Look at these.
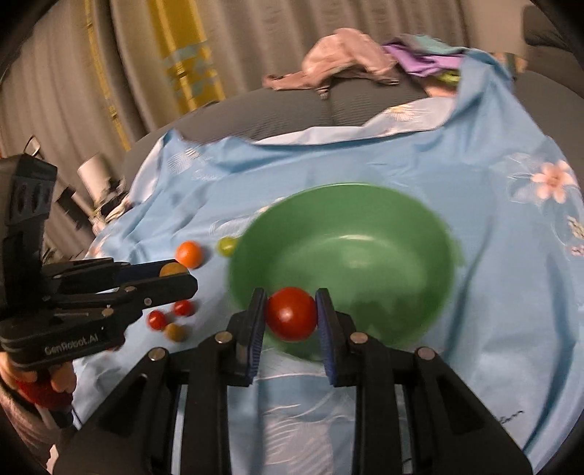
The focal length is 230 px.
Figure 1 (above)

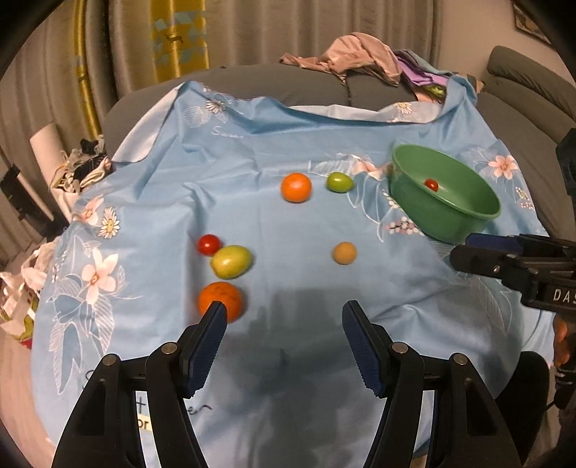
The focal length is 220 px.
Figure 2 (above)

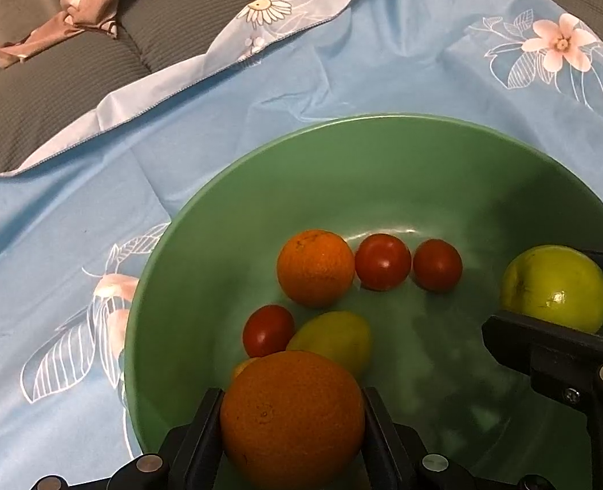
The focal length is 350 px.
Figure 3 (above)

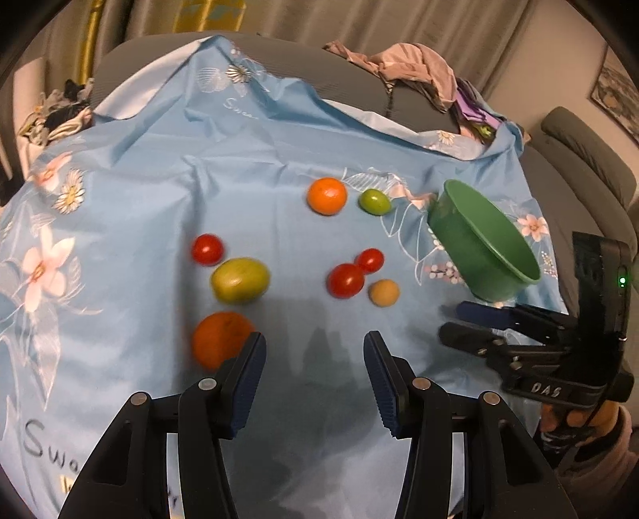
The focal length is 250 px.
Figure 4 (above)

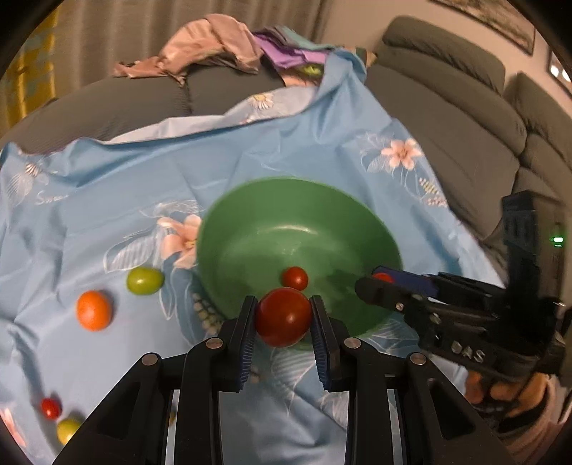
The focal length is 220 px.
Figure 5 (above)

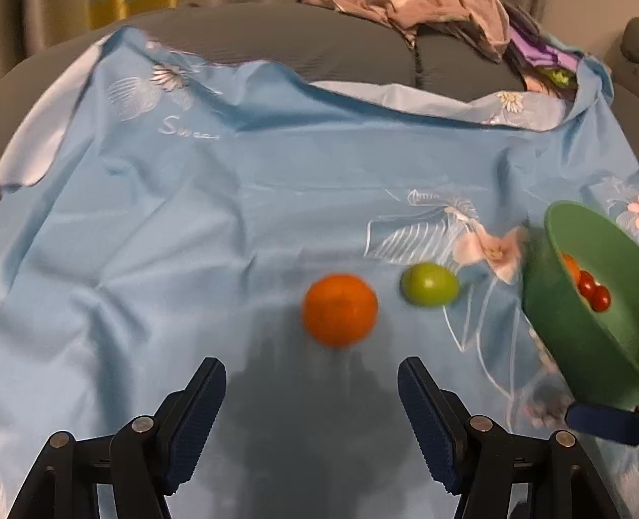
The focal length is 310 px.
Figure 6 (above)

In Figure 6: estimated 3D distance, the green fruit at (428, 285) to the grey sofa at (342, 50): 40.1 centimetres.
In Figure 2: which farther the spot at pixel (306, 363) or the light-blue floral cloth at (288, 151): The light-blue floral cloth at (288, 151).
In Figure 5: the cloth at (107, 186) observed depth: 31.5 centimetres.
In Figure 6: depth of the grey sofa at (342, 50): 40.9 centimetres.
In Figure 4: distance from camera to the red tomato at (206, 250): 18.4 centimetres.
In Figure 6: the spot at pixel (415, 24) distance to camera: 42.2 centimetres.
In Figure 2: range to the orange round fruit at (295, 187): 31.1 centimetres.
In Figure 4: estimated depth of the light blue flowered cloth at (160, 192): 18.9 centimetres.
